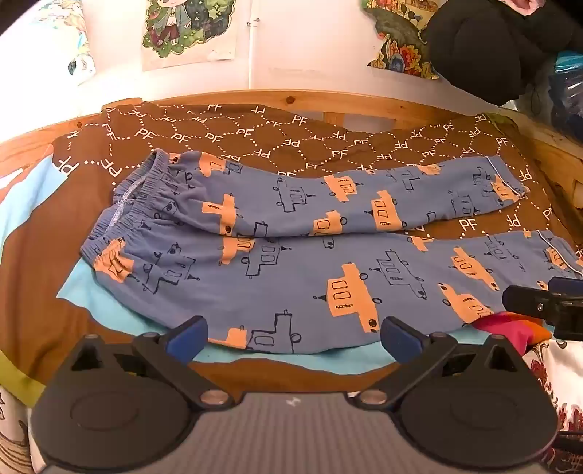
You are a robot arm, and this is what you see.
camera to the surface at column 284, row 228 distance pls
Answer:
The surface at column 284, row 228 has a depth from the camera of 32.4 centimeters.
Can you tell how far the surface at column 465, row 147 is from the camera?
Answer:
The camera is separated from the surface at column 465, row 147 by 48.5 centimeters.
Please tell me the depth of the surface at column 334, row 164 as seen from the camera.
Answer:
The depth of the surface at column 334, row 164 is 50.3 centimeters.
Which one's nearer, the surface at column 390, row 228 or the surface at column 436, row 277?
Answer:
Between the surface at column 390, row 228 and the surface at column 436, row 277, the one more in the foreground is the surface at column 436, row 277.
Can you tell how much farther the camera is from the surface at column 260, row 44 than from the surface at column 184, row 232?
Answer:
The difference in camera distance, the surface at column 260, row 44 minus the surface at column 184, row 232, is 24.4 centimeters.
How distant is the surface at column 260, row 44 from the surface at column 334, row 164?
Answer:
From the surface at column 334, row 164 to the surface at column 260, row 44 it is 39.0 centimeters.
